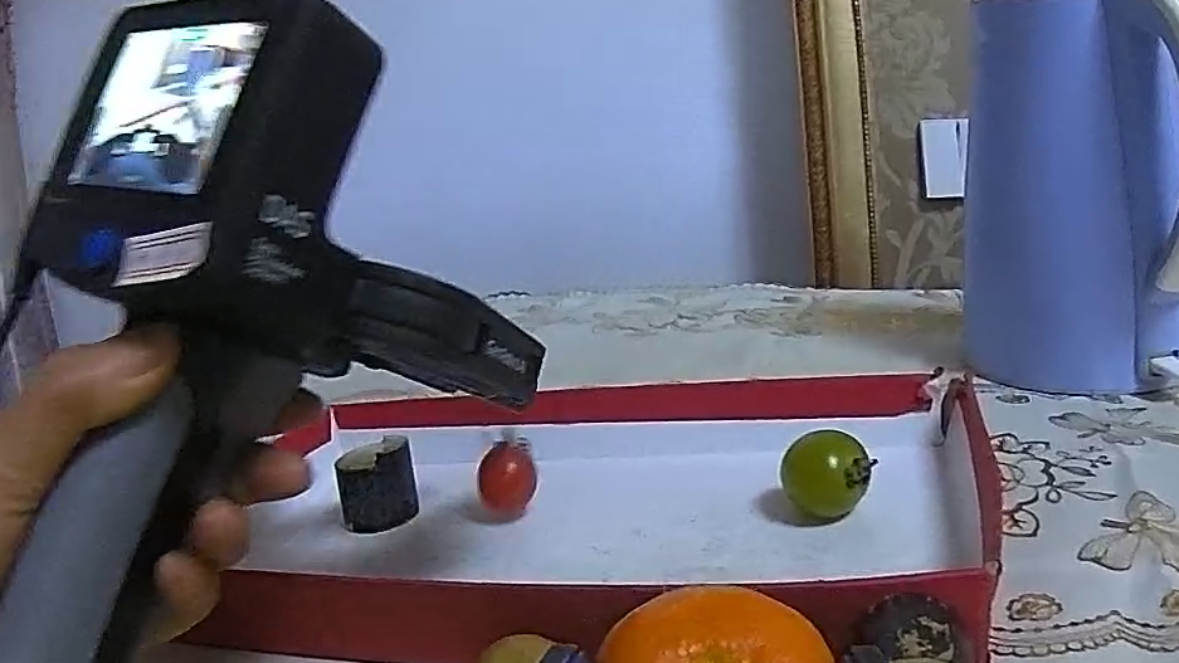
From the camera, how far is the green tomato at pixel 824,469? About 0.356 m.
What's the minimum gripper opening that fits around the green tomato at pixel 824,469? 0.035 m or so.
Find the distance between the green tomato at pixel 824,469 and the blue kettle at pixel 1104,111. 0.266 m or so.
